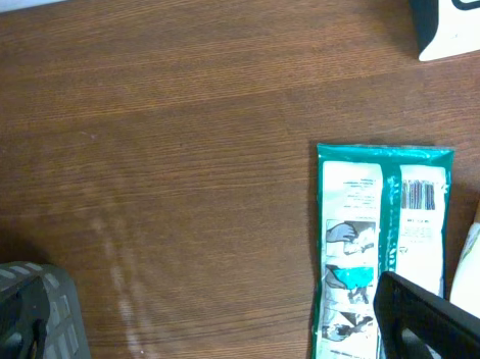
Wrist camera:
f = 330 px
How far should I advance the hand so its fingertips are level with the barcode, in meters? Digits only.
Answer: 0.228
sideways move needed to align with the green packet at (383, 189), in meters?
Answer: 0.178 right
What's the horizontal offset of the barcode from the tool tip in this view, in meters?
Answer: 0.214 right
